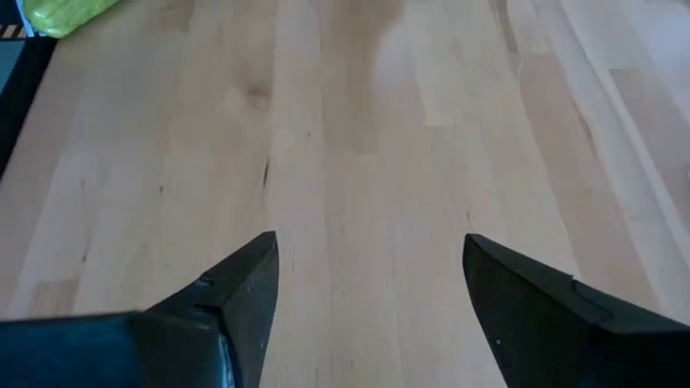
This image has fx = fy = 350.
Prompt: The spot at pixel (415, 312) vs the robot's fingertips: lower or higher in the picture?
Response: Lower.

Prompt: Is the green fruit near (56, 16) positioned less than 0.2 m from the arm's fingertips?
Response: No.

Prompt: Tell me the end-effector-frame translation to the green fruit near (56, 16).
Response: 0.305 m left, 0.102 m up and 0.297 m forward.

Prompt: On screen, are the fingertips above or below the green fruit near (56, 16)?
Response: Below.

